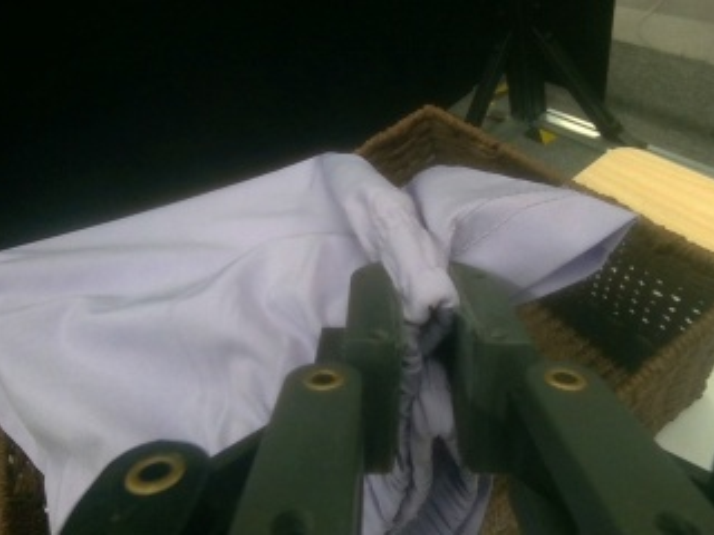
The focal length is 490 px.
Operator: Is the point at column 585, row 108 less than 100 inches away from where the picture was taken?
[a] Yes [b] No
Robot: a
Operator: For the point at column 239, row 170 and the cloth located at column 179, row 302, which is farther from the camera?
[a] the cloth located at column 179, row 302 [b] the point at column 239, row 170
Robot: b
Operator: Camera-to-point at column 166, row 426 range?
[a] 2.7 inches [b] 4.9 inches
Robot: b
